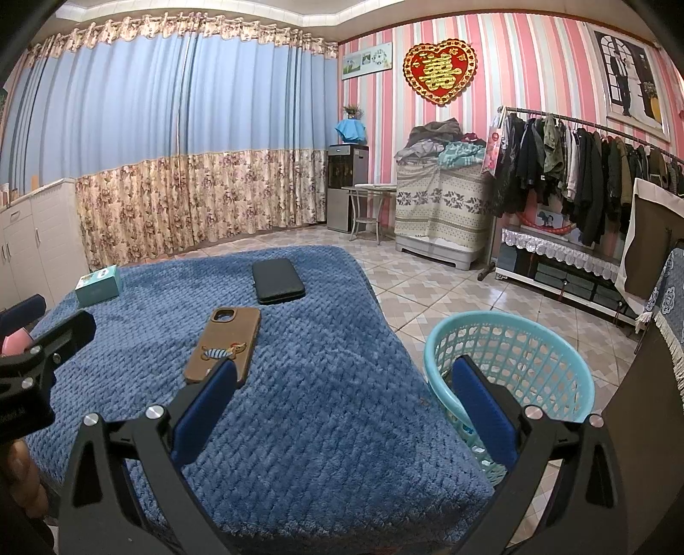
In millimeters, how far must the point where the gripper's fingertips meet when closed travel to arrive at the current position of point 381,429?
127

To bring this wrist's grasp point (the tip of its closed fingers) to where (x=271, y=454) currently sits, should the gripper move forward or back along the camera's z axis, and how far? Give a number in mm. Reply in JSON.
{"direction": "forward", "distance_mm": 51}

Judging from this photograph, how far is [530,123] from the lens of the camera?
1.255m

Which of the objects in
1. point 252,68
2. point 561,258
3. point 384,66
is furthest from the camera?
point 384,66

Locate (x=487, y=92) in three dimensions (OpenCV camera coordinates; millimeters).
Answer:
(1312, -1708, 1655)

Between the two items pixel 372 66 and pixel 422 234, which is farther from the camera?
pixel 372 66

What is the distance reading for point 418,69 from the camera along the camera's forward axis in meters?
2.013

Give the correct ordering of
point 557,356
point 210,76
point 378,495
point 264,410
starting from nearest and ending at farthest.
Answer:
point 378,495, point 264,410, point 557,356, point 210,76

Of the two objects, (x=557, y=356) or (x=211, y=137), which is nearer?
(x=557, y=356)

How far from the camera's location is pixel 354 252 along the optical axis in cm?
233.0

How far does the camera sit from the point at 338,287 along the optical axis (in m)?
0.456

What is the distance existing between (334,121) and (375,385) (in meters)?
3.400

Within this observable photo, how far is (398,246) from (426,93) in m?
1.651

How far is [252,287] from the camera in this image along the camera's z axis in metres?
0.462

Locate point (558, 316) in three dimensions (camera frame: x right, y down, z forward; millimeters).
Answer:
(1404, 233, 1285)

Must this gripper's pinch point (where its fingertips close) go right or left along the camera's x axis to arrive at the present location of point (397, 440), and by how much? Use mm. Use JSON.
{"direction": "right", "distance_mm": 46}

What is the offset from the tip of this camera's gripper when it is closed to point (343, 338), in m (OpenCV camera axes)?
(-0.001, 0.038, 0.206)

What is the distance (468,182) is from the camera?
171.8cm

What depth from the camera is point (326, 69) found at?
2.558m

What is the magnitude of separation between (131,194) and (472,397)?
2.657 meters

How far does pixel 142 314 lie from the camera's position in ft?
1.173

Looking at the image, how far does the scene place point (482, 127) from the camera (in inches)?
72.61

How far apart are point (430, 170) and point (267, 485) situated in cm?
216.0

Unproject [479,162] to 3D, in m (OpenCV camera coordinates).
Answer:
(1.003, -0.872, 1.605)

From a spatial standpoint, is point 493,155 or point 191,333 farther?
point 493,155

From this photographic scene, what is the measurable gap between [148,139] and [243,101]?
105.2 cm

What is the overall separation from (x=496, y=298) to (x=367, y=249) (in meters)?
1.236
